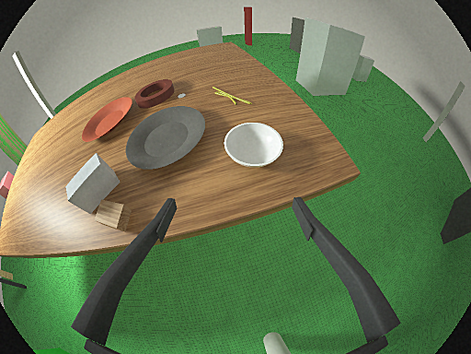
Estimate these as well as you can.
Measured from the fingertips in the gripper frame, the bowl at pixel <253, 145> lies 3.2 centimeters to the right, 1.0 centimeters up and 14.9 centimeters forward.
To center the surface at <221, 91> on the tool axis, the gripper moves 3.0 centimeters to the left and 10.5 centimeters up.
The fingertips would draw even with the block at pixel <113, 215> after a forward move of 3.9 centimeters.
